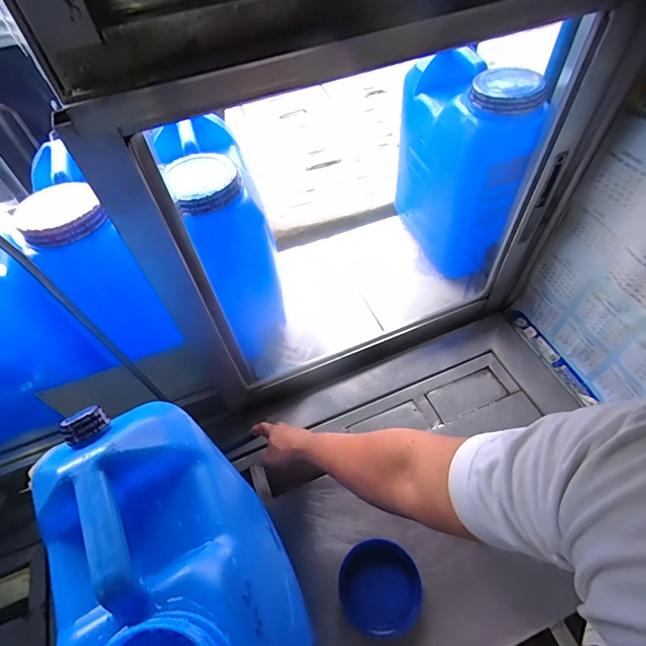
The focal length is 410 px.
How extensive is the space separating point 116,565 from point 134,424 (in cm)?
12.7

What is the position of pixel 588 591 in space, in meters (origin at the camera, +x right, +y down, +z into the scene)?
(0.166, 0.168, 0.255)

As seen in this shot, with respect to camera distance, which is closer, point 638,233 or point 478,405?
point 638,233

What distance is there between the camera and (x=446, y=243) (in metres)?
1.056

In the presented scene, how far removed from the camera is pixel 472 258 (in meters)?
1.060

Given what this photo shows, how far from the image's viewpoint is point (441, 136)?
2.707 ft

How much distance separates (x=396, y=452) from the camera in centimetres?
46.7

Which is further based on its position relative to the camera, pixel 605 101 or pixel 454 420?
pixel 454 420

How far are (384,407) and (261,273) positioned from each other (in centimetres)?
36.9

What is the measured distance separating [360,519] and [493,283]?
1.877ft

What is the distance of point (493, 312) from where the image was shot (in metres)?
0.965

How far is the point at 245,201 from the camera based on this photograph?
66.2 centimetres

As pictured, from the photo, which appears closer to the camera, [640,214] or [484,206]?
[640,214]

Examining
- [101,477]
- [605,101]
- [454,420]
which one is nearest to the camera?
[101,477]

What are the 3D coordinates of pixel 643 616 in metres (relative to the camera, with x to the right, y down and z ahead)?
(0.175, 0.160, 0.222)

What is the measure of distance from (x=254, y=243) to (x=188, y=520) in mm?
488

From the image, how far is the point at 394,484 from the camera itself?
0.461 m

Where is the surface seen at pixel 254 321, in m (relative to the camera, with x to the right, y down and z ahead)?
(-0.147, -0.004, 0.873)

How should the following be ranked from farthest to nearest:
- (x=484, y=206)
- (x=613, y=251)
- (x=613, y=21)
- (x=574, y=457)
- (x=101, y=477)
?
(x=484, y=206) > (x=613, y=251) > (x=613, y=21) > (x=101, y=477) > (x=574, y=457)

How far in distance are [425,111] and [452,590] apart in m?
0.912

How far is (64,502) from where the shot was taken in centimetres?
36.1

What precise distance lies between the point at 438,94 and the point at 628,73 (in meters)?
0.425

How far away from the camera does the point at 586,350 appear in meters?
0.826
